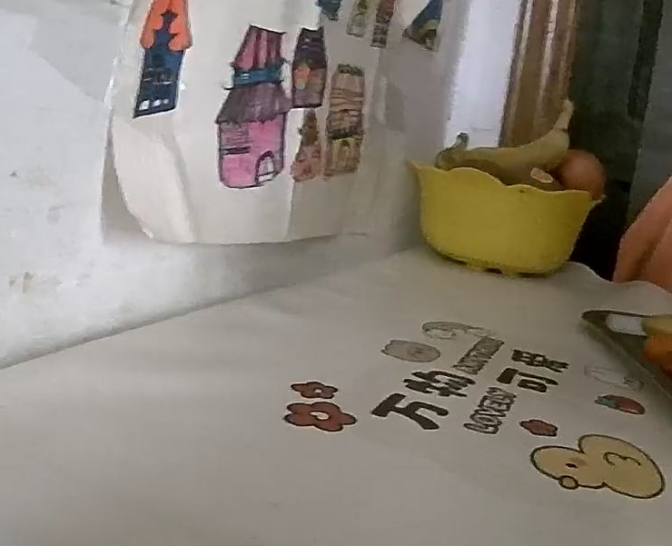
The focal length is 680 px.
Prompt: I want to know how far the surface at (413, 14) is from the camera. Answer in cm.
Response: It's 64.1 centimetres away.

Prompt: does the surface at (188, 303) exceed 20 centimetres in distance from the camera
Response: Yes

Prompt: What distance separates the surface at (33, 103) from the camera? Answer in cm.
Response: About 29.6 centimetres from the camera.

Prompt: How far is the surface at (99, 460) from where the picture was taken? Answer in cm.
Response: About 22.8 centimetres from the camera.

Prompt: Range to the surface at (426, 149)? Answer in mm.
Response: 813 millimetres or so.

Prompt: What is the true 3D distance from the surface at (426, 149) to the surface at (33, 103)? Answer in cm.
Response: They're about 57.9 centimetres apart.

